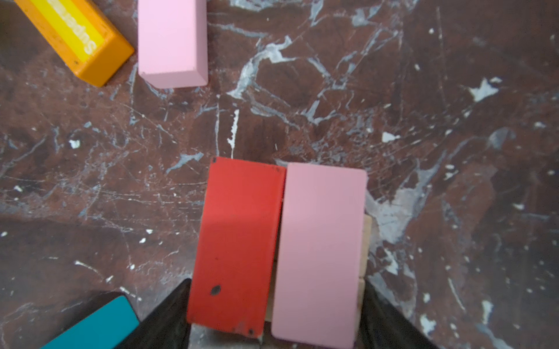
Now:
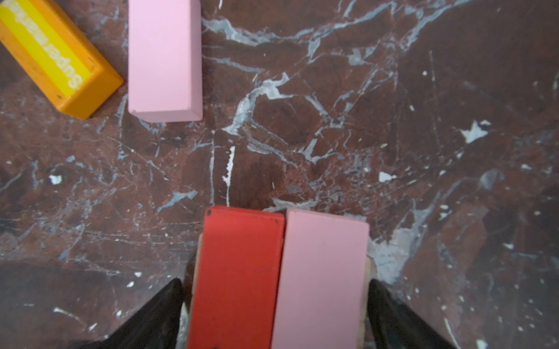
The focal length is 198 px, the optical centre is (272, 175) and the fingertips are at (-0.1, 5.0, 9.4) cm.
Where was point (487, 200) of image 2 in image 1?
[496, 160]
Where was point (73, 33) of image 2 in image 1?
[87, 2]
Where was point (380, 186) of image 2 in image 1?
[383, 147]
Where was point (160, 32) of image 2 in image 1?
out of view
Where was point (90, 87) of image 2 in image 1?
[104, 53]
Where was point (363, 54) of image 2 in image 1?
[366, 14]
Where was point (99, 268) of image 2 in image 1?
[114, 225]
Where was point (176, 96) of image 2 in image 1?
[182, 56]
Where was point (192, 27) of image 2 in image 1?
out of view
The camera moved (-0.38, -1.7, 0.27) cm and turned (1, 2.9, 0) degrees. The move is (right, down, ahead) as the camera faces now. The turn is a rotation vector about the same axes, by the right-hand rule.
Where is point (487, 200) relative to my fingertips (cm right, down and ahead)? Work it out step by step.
Match in image 1: (496, 160)
Lens distortion: small
With the camera's turn undone = (496, 160) rotated by (-1, -2.9, 0) degrees = (474, 164)
Disparity in y = 164 − 200 = -36 px
Pixels from centre = 164 − 175 = -11 px
Depth = (focal length × move down − pixels from centre × move ahead) / disparity = (198 × (-1.7) − (-11) × 0.27) / (-36) = (-336.6 − (-2.97)) / (-36) = -333.63 / (-36) = 9.3 cm
Right of the camera = (x − centre x) × depth / focal length = (487 − 272) × 9.3 / 198 = 10.1 cm
Down from the camera = (y − centre y) × depth / focal length = (200 − 175) × 9.3 / 198 = 1.2 cm
Offset = (right, down, depth) − fingertips = (10.1, 1.2, 9.3) − (-0.1, 5.0, 9.4) = (10.2, -3.8, -0.1) cm
Between the fingers? no
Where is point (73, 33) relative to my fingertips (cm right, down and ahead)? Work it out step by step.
Match in image 1: (87, 2)
Lens distortion: small
With the camera's turn undone = (87, 2) rotated by (-1, -2.9, 0) degrees = (70, 0)
Disparity in y = 0 − 33 = -33 px
Pixels from centre = 0 − 175 = -175 px
Depth = (focal length × move down − pixels from centre × move ahead) / disparity = (198 × (-1.7) − (-175) × 0.27) / (-33) = (-336.6 − (-47.25)) / (-33) = -289.35 / (-33) = 8.8 cm
Right of the camera ≈ -8.9 cm
Down from the camera ≈ -6.0 cm
Offset = (right, down, depth) − fingertips = (-8.9, -6.0, 8.8) − (-0.1, 5.0, 9.4) = (-8.8, -11.0, -0.6) cm
Between the fingers? no
